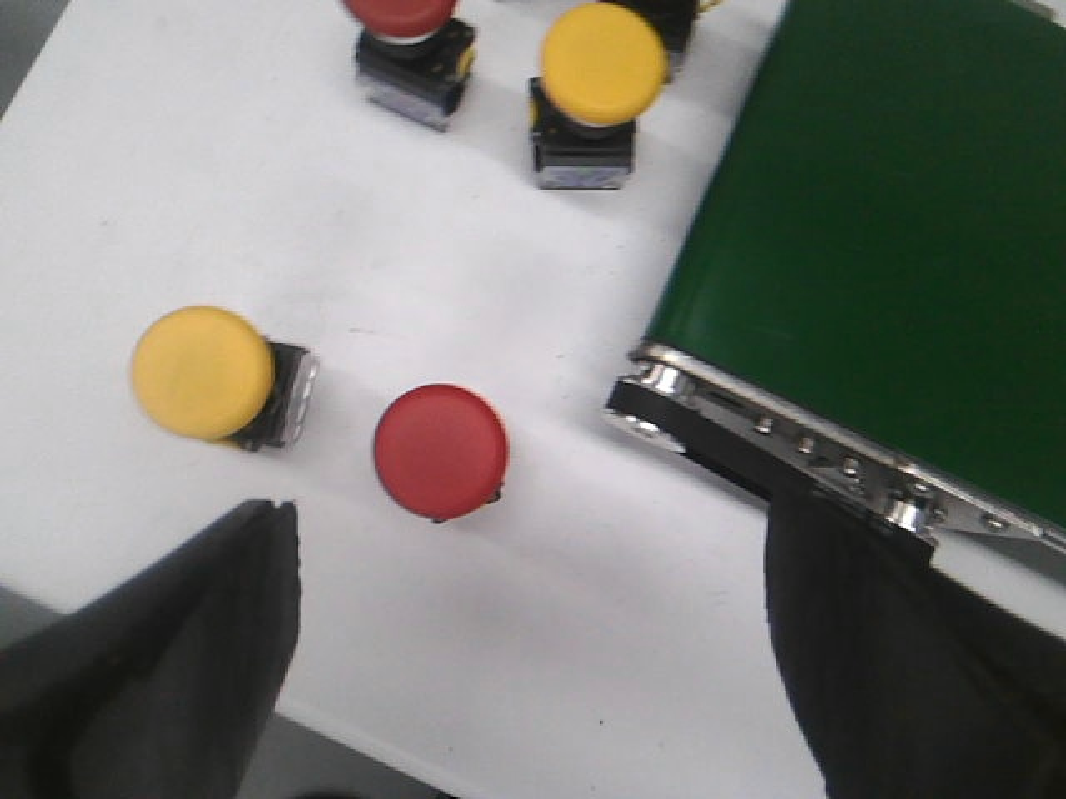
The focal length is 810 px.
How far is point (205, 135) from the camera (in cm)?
31.3
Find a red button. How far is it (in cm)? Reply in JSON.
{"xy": [438, 440], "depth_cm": 22.9}
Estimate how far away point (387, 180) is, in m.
0.314
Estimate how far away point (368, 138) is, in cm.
31.6
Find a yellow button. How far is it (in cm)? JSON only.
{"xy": [202, 370], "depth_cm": 22.8}
